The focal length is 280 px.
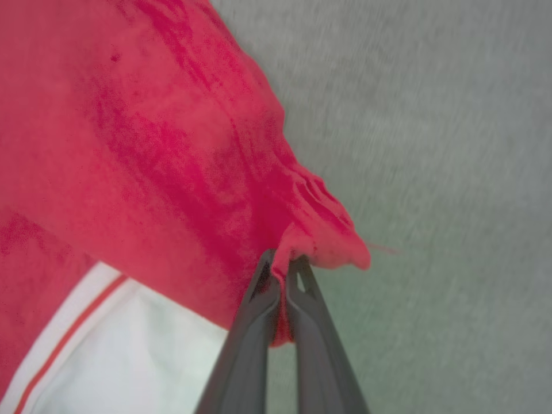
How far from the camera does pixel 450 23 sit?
0.159m

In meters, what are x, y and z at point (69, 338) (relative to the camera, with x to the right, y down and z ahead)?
(-0.108, 0.069, 0.146)

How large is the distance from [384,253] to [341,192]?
42 millimetres

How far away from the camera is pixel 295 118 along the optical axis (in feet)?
0.510

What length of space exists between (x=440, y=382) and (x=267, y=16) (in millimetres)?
231

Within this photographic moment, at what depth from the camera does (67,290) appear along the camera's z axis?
144 millimetres

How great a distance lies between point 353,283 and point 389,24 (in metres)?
0.148

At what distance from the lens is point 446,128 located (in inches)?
6.31

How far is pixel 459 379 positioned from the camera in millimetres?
164

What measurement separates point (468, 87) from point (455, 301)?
0.407ft

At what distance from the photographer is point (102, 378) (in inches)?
5.99

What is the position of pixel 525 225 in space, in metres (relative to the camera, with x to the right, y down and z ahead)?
(0.149, 0.011, 0.165)

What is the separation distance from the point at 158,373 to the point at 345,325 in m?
0.104

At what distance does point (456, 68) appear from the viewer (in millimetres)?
160

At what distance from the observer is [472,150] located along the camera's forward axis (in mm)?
162

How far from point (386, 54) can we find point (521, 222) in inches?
4.96

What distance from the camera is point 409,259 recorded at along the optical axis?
16.1cm

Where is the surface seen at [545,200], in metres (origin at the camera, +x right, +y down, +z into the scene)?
(0.162, -0.004, 0.166)
